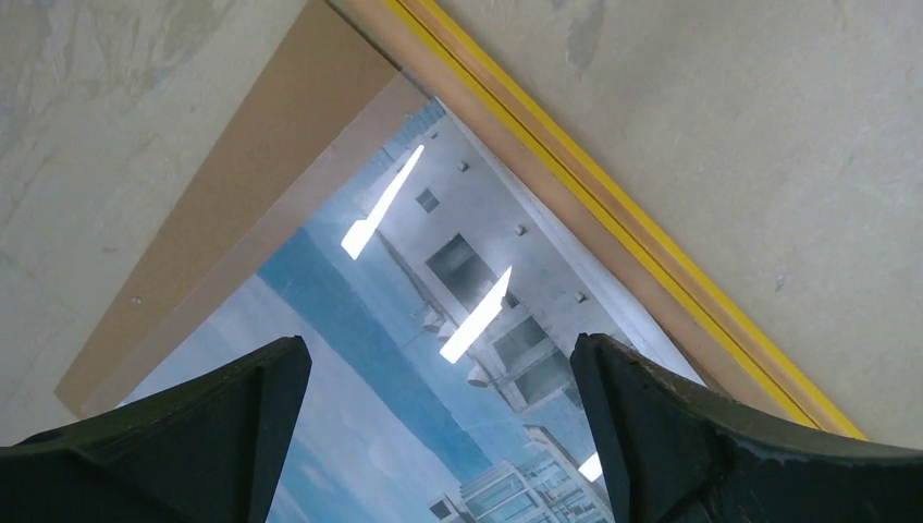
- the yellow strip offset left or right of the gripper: 15 mm left
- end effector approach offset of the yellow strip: 140 mm
